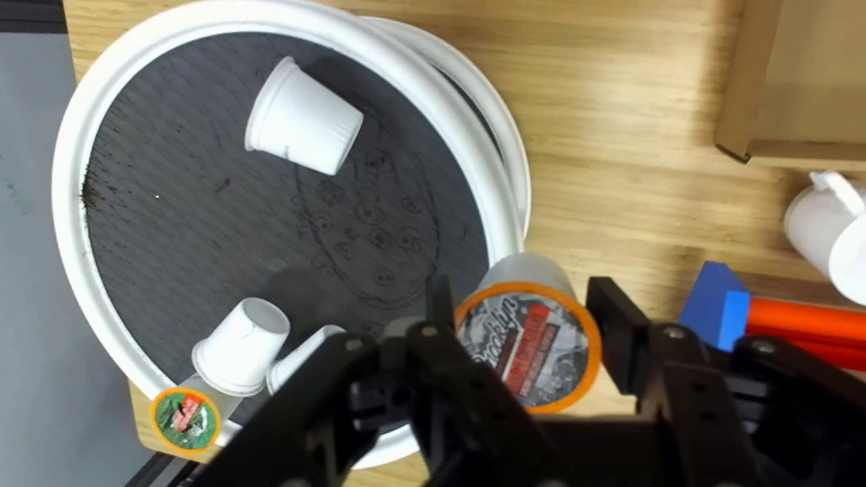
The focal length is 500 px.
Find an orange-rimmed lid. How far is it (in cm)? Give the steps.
Pixel: (536, 323)
Edges: (484, 288), (587, 390)
Apparent size = √((587 − 484)² + (390 − 288)²) = 145 px
True size ≈ 4.7 cm
Depth = focal length × true size / apparent size = 500 × 4.7 / 145 = 16.2 cm
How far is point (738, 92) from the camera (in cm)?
35.4
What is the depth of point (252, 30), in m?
0.256
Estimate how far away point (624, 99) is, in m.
0.394
